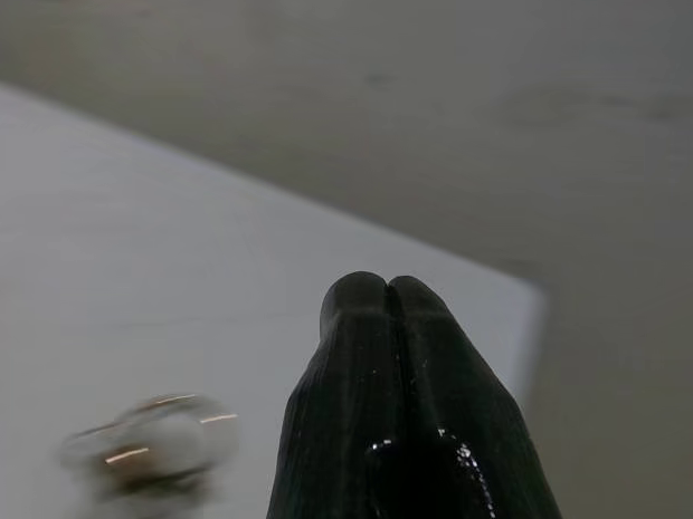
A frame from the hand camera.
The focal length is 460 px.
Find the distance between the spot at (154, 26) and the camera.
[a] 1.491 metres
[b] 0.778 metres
b
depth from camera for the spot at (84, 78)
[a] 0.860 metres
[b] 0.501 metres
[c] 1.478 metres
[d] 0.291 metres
a
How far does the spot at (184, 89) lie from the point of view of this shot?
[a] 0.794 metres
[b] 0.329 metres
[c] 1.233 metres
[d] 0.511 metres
a
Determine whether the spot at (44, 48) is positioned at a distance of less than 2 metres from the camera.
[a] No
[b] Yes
b
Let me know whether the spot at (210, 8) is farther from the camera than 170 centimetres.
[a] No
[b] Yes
a
